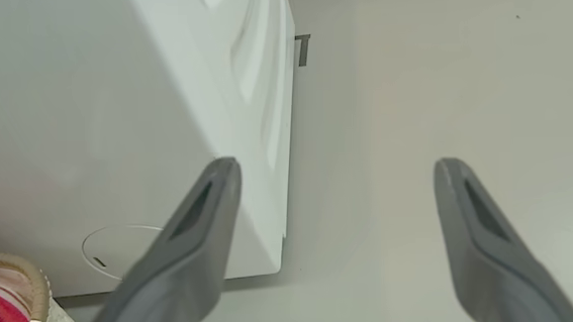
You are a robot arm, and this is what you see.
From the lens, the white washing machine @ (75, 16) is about 27.9 cm away.
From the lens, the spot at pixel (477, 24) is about 72.4 cm away.
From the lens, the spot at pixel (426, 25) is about 74.7 cm away.
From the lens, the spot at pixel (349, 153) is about 60.9 cm away.
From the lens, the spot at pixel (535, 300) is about 7.8 cm away.
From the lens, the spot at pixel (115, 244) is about 44.1 cm away.
